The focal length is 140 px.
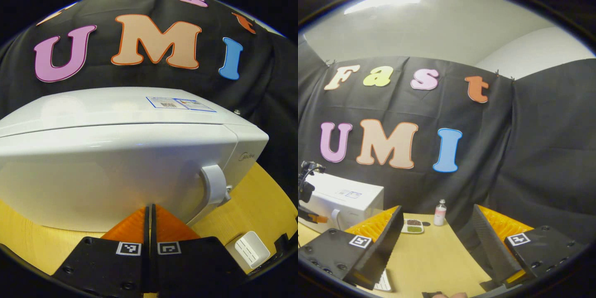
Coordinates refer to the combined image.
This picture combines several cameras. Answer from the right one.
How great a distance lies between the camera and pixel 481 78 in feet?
2.973

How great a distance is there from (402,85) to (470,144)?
67.5cm

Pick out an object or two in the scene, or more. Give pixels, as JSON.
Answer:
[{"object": "bench", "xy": [428, 260]}]

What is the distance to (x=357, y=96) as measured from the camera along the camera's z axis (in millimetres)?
716

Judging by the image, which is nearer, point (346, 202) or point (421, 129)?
point (346, 202)

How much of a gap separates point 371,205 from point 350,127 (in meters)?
0.623

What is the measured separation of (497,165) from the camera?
884 mm

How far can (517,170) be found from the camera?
0.752 m

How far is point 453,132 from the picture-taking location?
85.2cm

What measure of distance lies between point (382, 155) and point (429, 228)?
577mm

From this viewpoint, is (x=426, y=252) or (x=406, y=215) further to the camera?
(x=406, y=215)

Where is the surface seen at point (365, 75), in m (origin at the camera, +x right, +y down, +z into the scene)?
(-0.607, -0.654, 0.729)

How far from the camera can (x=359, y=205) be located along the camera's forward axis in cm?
31.9

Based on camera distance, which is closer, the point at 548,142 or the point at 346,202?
the point at 346,202

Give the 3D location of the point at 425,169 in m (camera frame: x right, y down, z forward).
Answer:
(-0.138, 0.148, 0.812)

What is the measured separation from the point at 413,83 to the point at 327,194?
90.3 cm

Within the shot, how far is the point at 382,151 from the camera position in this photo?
75.1cm

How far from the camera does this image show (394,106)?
2.589 feet
